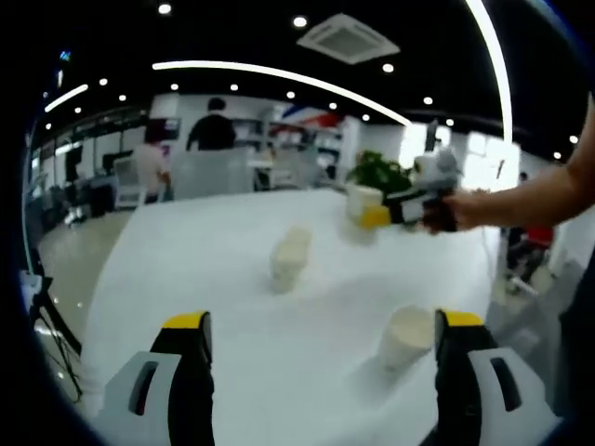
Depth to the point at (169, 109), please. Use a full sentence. The estimated depth of the point at (169, 109) from the camera is 3067 mm.
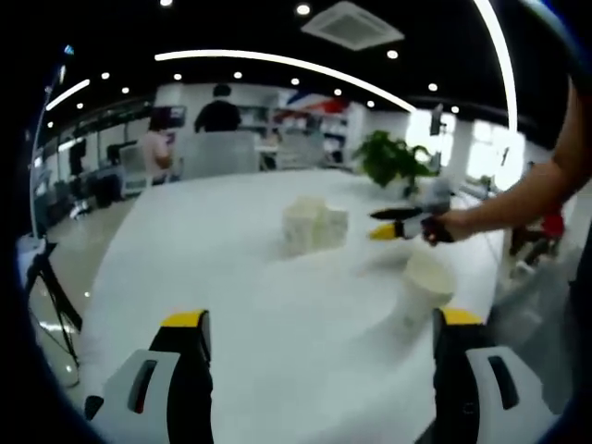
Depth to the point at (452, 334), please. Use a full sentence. The estimated depth of the point at (452, 334) from the camera is 69 mm.
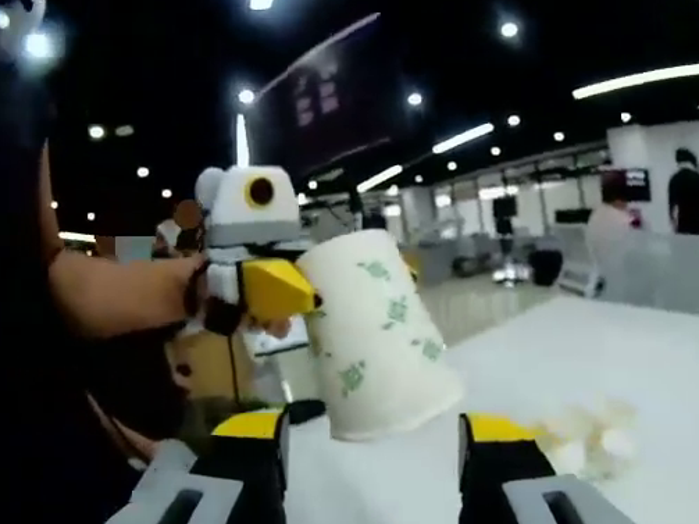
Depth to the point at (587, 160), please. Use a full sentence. The estimated depth of the point at (587, 160) from the camera is 3812 mm.
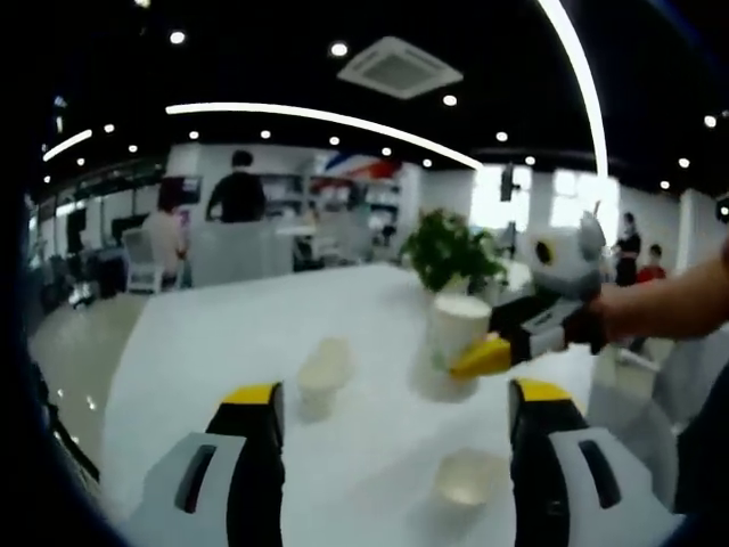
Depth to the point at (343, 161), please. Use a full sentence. The estimated depth of the point at (343, 161) from the camera is 5277 mm.
